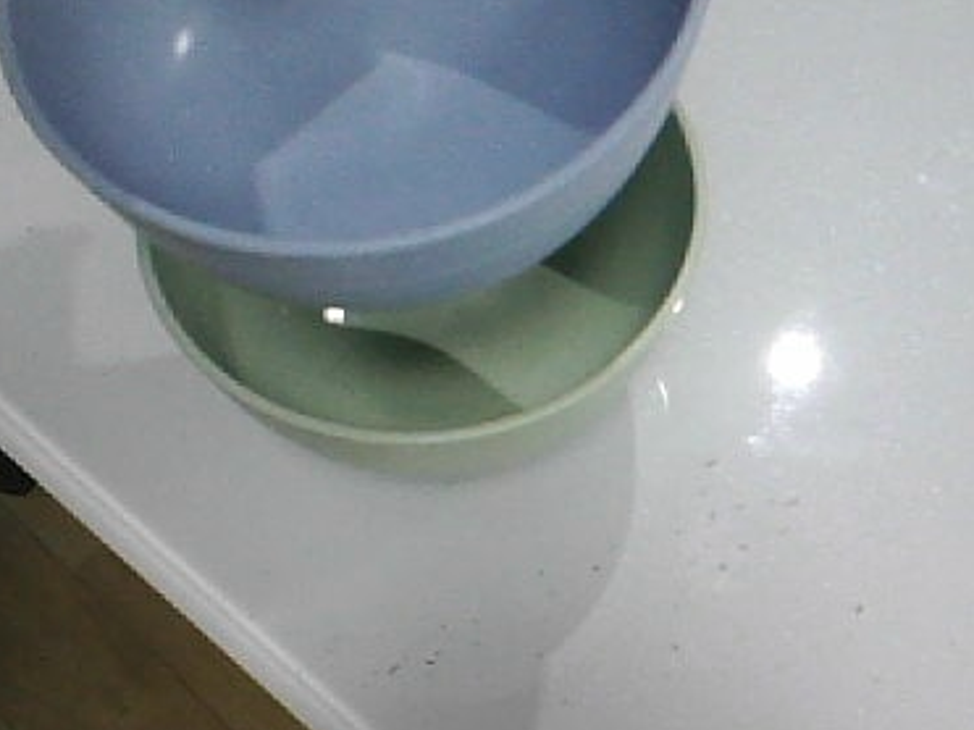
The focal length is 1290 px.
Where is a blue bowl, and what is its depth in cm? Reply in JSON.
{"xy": [339, 116], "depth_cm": 32.5}
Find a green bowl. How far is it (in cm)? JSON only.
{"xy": [465, 384], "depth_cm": 33.9}
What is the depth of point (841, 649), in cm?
31.8
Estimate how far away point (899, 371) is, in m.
0.350
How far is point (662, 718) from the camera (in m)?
0.312
